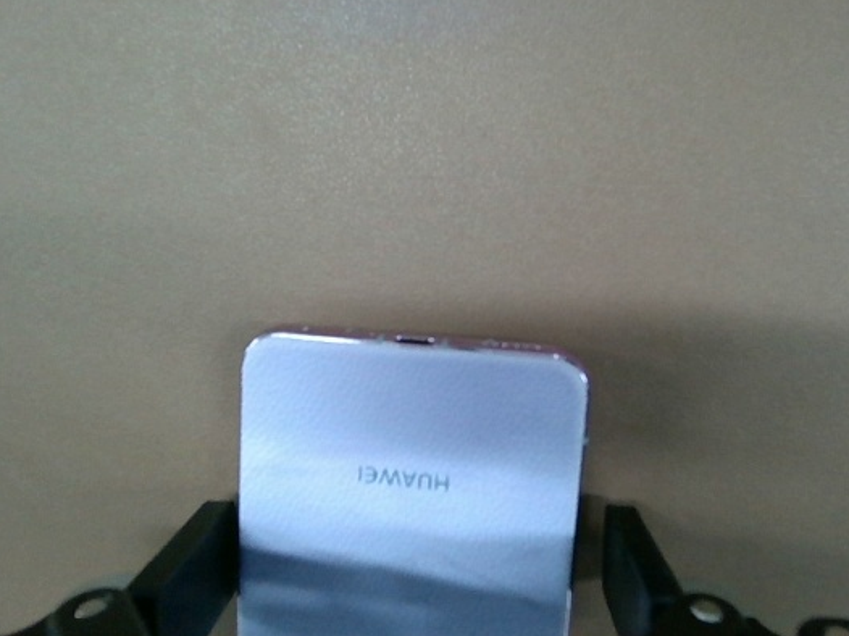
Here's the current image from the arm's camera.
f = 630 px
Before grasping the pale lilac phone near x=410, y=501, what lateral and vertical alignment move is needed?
To line the gripper up with the pale lilac phone near x=410, y=501, it should move 0.1 inches to the left and 0.7 inches up.
